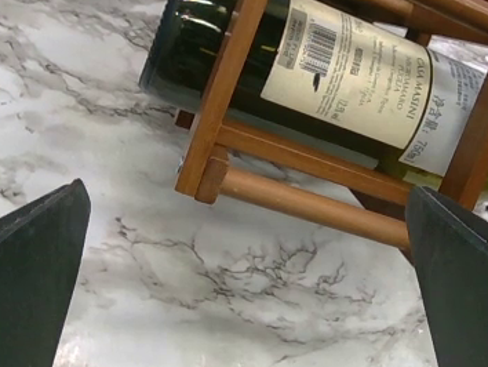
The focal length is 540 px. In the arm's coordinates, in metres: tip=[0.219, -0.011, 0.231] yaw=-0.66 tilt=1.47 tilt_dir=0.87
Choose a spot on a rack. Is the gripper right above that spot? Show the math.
Rack: at (233, 73)
Where the gripper would land: (119, 354)
Error right in the image ≈ 0.003 m
Error up in the image ≈ 0.068 m
Image right, in the arm's axes = (cos(yaw), sin(yaw)) = (cos(-0.66), sin(-0.66)) = (0.790, -0.613)
Image up, in the arm's axes = (-sin(yaw), cos(yaw)) = (0.613, 0.790)
Move = error right · image right + error up · image up = 0.003 · (0.790, -0.613) + 0.068 · (0.613, 0.790) = (0.044, 0.052) m
Target = tip + move = (0.219, -0.011) + (0.044, 0.052) = (0.263, 0.041) m
Distance to move = √(0.044² + 0.052²) = 0.068 m
Lined up (within 0.02 m)? 0.068 ≥ 0.02, so no
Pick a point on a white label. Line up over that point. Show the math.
White label: at (356, 79)
Where the gripper would land: (119, 354)
Error right in the image ≈ 0.066 m
Error up in the image ≈ 0.093 m
Image right, in the arm's axes = (cos(yaw), sin(yaw)) = (cos(-0.66), sin(-0.66)) = (0.790, -0.613)
Image up, in the arm's axes = (-sin(yaw), cos(yaw)) = (0.613, 0.790)
Move = error right · image right + error up · image up = 0.066 · (0.790, -0.613) + 0.093 · (0.613, 0.790) = (0.109, 0.033) m
Target = tip + move = (0.219, -0.011) + (0.109, 0.033) = (0.328, 0.022) m
Distance to move = √(0.109² + 0.033²) = 0.114 m
Lined up before moving (within 0.02 m)? 0.114 ≥ 0.02, so no
